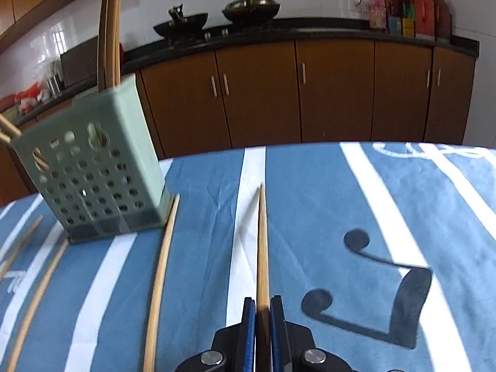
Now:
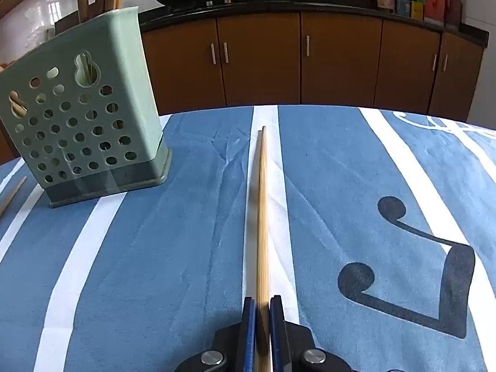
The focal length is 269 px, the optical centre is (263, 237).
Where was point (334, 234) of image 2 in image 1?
[302, 266]
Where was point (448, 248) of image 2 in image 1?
[405, 272]
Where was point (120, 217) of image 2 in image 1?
[133, 254]
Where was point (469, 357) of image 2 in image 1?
[418, 365]
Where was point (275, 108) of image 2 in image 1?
[263, 151]
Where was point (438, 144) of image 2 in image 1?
[413, 171]
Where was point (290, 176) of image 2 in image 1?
[271, 217]
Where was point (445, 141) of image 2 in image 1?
[421, 167]
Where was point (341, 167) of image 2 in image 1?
[315, 205]
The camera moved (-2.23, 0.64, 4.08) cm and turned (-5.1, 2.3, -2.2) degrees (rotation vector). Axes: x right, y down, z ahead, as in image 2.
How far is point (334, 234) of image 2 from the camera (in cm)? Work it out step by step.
Same point in image 1: (302, 266)
Lens distortion: small
Without the rotation = (302, 266) rotated by (5.1, -2.3, 2.2) degrees = (290, 243)
Shift in x = 290 - 334 = -44 px
Pixels from centre = 290 - 263 = 27 px
Depth = (focal length * move right - pixels from centre * move ahead) / shift = (269 * (-2.23) - 27 * 4.08) / (-44) = (-599.87 - 110.16) / (-44) = -710.03 / (-44) = 16.1 cm
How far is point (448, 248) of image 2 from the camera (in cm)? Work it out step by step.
Same point in image 1: (405, 272)
Lens distortion: too large to triangulate
Depth: about 14.6 cm
